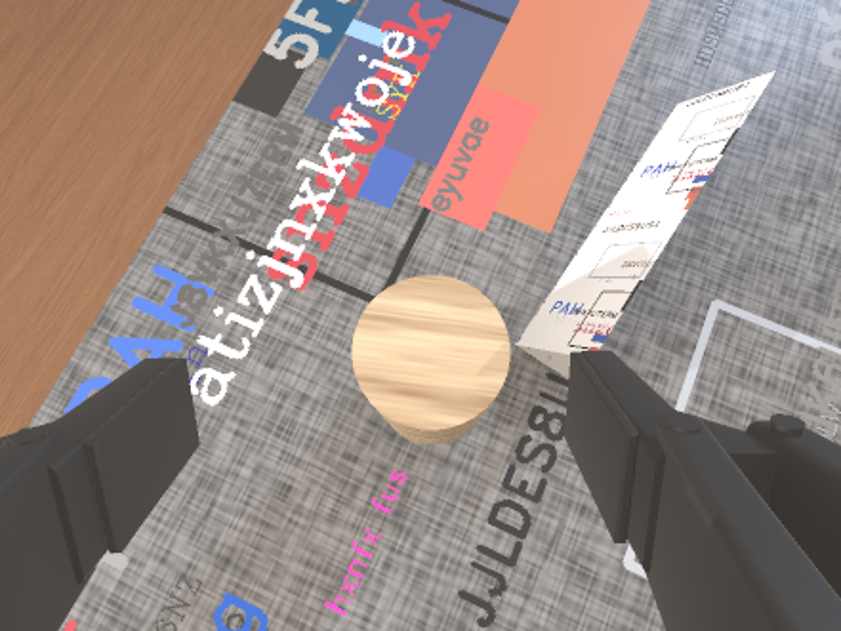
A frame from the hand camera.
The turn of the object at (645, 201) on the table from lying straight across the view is 55 deg.
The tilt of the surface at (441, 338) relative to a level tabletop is 0 deg.
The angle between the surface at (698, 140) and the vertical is 32 deg.
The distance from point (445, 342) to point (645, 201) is 0.132 meters.
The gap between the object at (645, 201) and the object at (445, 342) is 0.018 meters.
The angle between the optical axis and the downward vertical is 16 deg.
